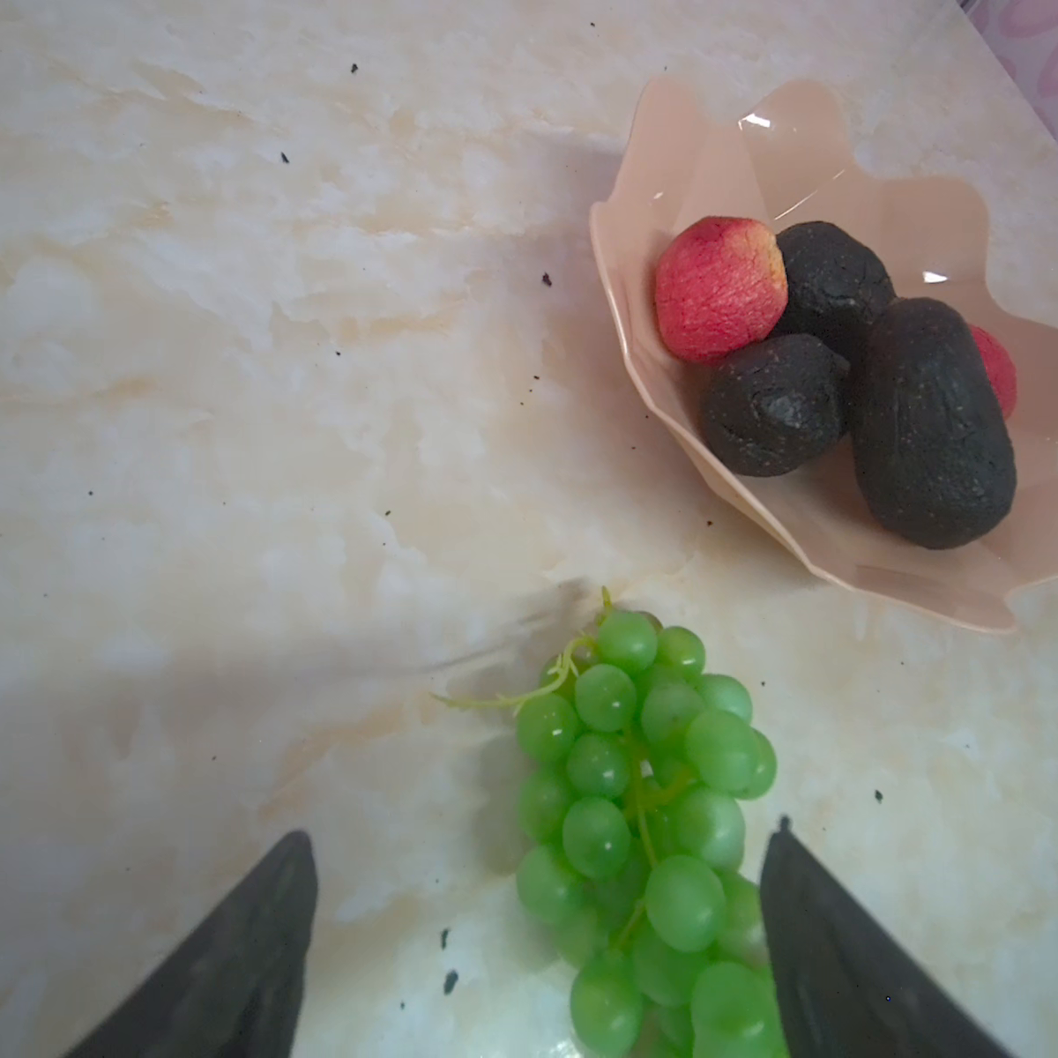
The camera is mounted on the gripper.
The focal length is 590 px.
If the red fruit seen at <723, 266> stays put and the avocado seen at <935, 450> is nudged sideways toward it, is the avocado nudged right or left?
left

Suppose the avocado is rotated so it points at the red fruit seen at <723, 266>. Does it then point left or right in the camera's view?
left

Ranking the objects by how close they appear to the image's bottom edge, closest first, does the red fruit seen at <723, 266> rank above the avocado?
no

